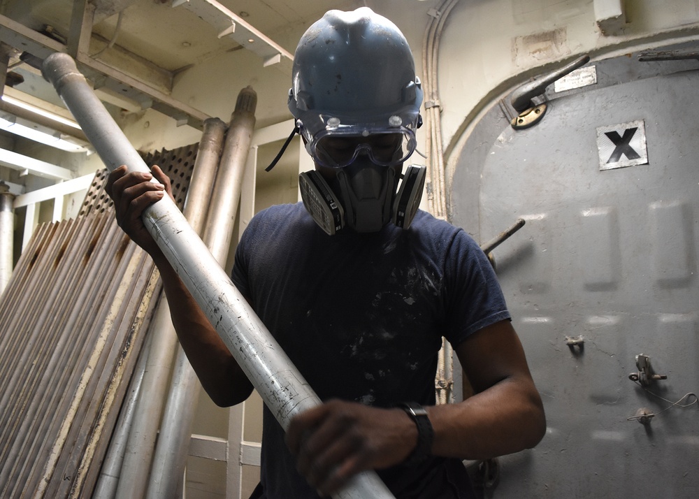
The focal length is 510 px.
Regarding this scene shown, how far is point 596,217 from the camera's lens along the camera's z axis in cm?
175

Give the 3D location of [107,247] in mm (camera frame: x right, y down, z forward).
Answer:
(-1150, -8, 2428)

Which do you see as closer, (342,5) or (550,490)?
(550,490)

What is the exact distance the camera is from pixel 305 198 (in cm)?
105

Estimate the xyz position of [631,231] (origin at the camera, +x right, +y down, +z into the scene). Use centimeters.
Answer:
(93, -6, 169)

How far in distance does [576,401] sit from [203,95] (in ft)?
8.38

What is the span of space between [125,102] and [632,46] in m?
2.86

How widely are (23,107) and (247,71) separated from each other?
4.72ft

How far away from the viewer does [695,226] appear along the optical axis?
1611 millimetres

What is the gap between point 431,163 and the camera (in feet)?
6.78

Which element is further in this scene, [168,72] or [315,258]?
[168,72]

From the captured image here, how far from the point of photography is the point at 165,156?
2736 millimetres

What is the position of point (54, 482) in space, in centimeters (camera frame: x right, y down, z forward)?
(-107, 85, 186)

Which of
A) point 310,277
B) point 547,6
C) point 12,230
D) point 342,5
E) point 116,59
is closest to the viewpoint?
point 310,277

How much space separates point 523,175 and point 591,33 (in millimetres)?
569

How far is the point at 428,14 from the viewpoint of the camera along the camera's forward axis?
221 centimetres

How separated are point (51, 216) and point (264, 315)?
11.5 ft

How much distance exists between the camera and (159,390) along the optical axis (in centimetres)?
203

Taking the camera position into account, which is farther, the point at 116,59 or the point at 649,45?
the point at 116,59

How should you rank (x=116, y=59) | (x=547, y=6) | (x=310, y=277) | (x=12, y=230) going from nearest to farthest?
(x=310, y=277) < (x=547, y=6) < (x=116, y=59) < (x=12, y=230)

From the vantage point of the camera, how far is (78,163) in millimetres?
3918

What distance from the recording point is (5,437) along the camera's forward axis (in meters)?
2.16

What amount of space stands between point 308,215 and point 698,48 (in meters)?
1.44
